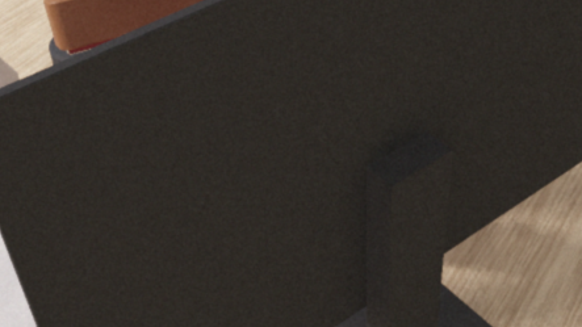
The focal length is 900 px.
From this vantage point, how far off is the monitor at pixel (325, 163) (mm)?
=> 567 millimeters
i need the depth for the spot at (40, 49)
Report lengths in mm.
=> 1206 millimeters
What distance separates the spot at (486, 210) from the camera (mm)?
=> 739 millimeters
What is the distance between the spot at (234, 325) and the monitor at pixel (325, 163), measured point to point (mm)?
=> 127 millimeters
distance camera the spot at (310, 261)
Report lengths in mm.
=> 617 millimeters
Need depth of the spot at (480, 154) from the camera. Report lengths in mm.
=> 683 millimeters
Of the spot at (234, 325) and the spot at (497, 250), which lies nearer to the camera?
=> The spot at (234, 325)
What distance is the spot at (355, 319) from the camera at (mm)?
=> 838 millimeters
